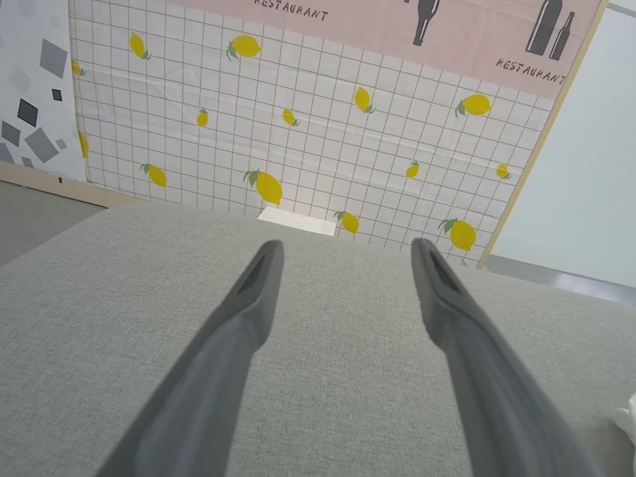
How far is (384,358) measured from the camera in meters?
0.269

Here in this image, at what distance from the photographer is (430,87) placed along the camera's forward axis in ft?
2.467

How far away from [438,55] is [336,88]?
0.807ft

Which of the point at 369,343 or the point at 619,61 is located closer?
the point at 369,343

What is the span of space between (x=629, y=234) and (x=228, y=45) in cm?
136.5

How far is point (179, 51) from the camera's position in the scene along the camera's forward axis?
791 millimetres

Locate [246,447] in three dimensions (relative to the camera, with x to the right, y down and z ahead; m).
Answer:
(-0.042, 0.122, 0.194)

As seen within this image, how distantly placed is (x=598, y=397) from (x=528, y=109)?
701 mm

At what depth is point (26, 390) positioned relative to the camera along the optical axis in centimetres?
20.0

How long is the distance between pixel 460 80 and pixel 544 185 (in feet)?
1.632

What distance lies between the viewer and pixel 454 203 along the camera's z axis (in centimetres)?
87.5

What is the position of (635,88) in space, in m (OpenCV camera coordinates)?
(0.890, -0.422, 0.828)

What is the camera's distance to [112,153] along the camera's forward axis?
0.945 m

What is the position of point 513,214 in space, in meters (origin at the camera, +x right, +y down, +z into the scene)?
(0.643, -0.078, 1.043)

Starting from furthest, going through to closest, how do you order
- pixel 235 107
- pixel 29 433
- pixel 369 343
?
1. pixel 235 107
2. pixel 369 343
3. pixel 29 433

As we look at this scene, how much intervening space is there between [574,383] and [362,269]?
22.8cm

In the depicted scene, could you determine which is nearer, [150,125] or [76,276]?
[76,276]

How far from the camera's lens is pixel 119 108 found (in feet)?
2.884

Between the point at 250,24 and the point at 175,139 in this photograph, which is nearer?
the point at 250,24

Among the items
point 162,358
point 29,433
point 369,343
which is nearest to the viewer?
point 29,433

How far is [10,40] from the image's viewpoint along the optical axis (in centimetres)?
82.4

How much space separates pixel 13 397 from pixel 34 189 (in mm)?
1140

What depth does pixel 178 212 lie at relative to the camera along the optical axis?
43.7 centimetres
